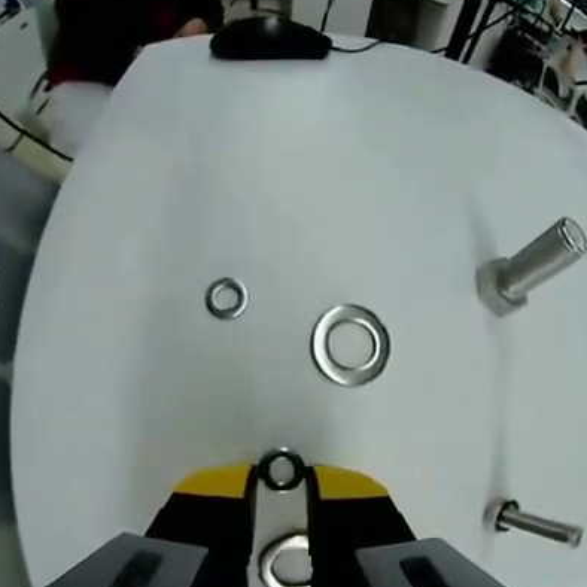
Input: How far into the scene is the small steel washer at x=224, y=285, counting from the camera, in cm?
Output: I'd estimate 14.3 cm.
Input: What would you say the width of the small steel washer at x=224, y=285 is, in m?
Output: I'd say 0.019 m.
